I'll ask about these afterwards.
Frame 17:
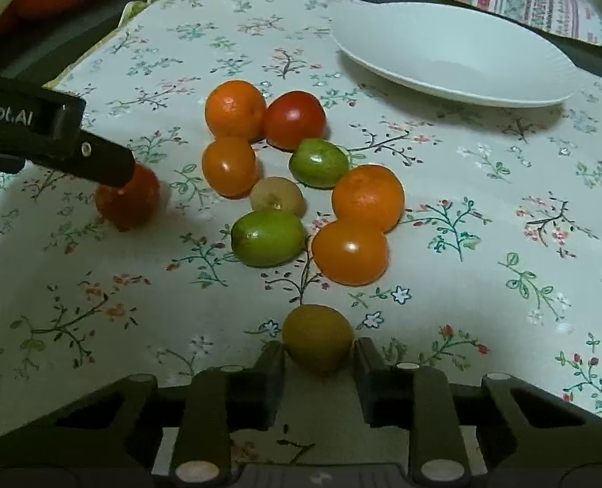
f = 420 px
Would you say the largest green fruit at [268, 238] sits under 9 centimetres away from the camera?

No.

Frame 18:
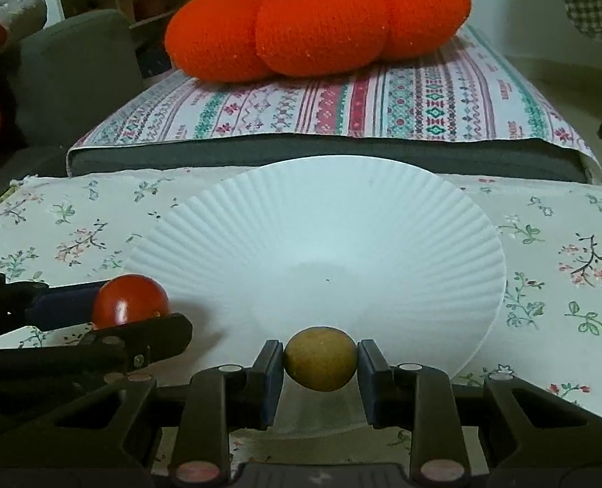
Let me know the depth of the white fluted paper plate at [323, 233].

27.5 centimetres.

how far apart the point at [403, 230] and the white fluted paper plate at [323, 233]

5.4 centimetres.

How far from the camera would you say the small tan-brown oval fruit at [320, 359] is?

12.9 centimetres.

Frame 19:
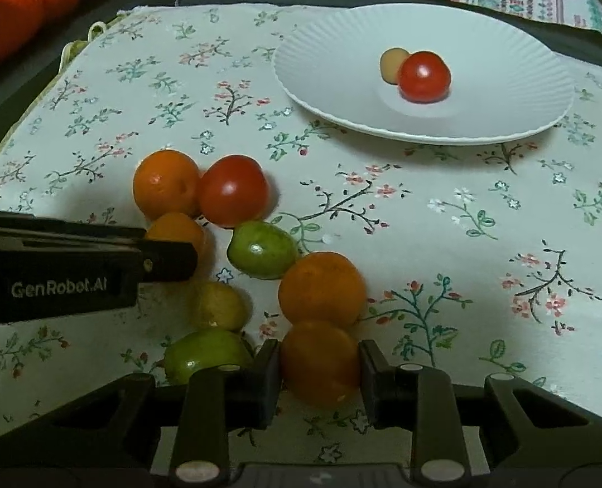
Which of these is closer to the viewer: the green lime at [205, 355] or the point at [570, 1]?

The green lime at [205, 355].

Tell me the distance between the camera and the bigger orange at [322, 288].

16.7 centimetres.

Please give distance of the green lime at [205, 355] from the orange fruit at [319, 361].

5.4 centimetres.

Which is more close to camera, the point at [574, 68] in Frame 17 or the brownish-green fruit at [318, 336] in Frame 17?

The brownish-green fruit at [318, 336] in Frame 17.

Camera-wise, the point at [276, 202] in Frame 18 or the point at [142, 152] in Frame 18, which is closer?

The point at [276, 202] in Frame 18.

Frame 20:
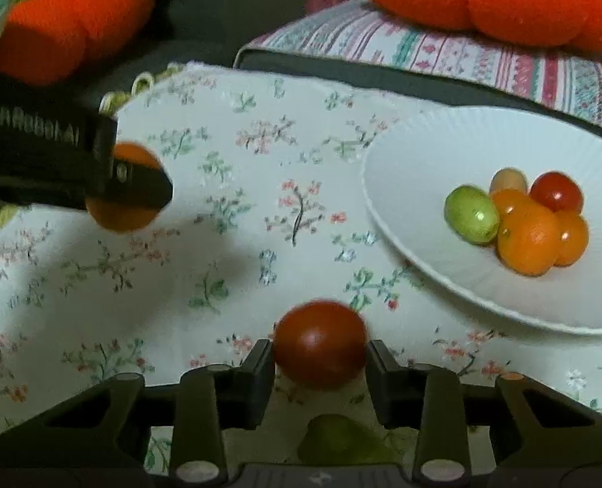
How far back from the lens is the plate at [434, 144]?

27.1 centimetres.

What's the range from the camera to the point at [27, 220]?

27.8 centimetres.

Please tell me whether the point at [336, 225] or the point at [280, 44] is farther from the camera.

The point at [280, 44].

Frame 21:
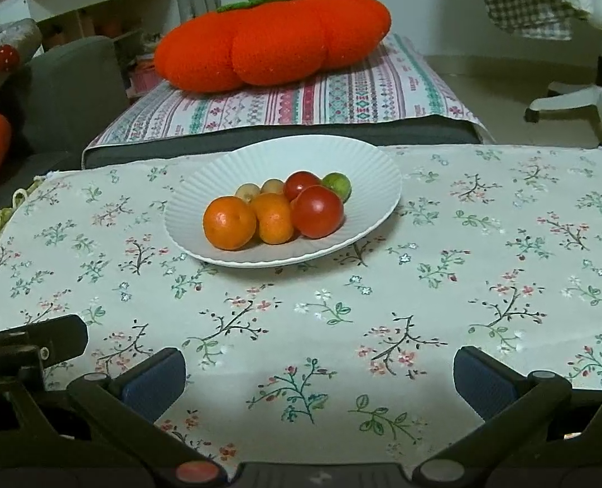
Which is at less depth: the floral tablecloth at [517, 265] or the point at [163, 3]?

The floral tablecloth at [517, 265].

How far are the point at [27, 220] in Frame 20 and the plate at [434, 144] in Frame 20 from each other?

31.3 centimetres.

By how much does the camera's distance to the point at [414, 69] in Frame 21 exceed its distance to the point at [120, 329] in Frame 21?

25.7 centimetres.

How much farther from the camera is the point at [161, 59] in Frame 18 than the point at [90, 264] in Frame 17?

136.7 centimetres.

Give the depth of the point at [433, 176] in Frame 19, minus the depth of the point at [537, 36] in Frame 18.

-115.0 centimetres.

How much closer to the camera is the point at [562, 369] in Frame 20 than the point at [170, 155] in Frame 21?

36.7 centimetres.

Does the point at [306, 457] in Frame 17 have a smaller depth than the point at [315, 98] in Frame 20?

Yes.

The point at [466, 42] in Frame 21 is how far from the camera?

166.9 centimetres.

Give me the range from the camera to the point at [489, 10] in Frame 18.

140.5 centimetres.

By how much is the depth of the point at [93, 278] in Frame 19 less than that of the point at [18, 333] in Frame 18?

14.3 centimetres.

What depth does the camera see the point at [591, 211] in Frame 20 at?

22.9 centimetres.

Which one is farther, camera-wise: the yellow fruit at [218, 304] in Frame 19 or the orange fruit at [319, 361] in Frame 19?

The yellow fruit.

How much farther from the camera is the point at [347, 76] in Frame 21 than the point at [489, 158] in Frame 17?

28.4 centimetres.

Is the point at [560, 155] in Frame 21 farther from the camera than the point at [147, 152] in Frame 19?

Yes.

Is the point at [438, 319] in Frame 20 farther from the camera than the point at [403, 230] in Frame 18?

No.

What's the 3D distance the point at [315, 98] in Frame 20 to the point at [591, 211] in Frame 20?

25.9 centimetres.

